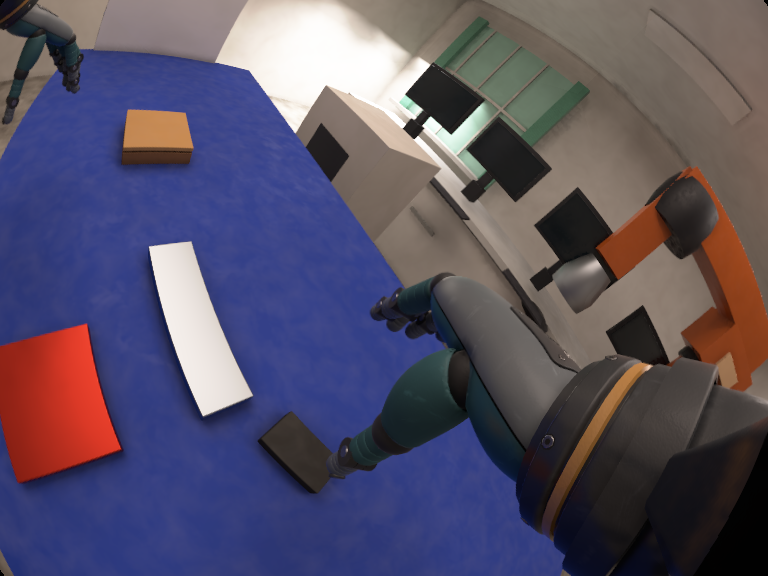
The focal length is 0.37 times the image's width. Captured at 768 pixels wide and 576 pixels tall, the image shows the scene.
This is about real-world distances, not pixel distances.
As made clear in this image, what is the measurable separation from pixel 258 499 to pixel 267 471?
0.040 m

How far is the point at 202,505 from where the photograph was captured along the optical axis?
211 millimetres

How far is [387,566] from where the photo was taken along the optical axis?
10.84 inches

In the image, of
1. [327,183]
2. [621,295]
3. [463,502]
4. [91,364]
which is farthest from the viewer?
[621,295]

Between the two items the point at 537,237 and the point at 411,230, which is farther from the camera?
the point at 537,237

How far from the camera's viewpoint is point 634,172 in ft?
7.401

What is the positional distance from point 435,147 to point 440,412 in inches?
168.44

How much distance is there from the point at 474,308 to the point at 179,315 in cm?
36.4

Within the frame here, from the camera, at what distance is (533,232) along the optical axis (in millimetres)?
3206

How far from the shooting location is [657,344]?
4.039 feet

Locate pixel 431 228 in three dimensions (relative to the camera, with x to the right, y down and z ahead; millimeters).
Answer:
(346, -434, 2044)

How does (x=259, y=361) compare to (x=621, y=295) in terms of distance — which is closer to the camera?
(x=259, y=361)

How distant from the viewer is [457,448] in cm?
50.1

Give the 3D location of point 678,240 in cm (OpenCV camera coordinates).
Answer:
(149.5, -24.1, 89.2)

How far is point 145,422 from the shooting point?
225 mm

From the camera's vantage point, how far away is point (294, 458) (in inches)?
11.82

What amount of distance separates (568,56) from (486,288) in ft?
14.406

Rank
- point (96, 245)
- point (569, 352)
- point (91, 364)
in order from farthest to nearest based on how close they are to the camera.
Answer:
point (569, 352), point (96, 245), point (91, 364)

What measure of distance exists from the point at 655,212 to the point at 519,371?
1.704 m

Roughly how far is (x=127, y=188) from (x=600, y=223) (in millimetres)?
2076

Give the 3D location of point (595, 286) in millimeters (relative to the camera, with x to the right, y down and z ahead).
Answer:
(1146, -8, 1265)

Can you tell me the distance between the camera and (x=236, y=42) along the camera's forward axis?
2092 millimetres

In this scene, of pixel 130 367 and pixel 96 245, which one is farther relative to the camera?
pixel 96 245
